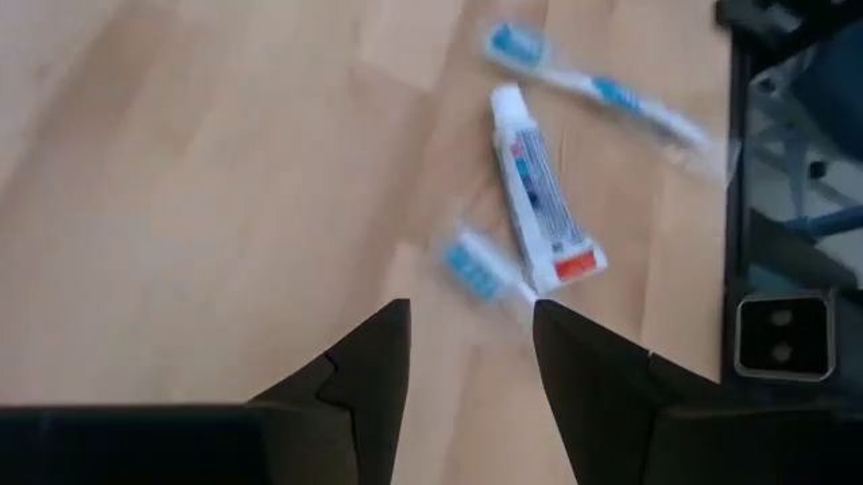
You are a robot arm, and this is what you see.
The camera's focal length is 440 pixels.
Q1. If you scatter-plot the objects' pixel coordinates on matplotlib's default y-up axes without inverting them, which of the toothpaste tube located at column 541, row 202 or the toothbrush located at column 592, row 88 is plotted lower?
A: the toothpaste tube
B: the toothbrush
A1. B

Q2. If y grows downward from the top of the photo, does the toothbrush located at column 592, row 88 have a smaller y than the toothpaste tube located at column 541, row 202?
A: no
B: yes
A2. B

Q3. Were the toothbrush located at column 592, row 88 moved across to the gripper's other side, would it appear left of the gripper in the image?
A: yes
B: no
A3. A

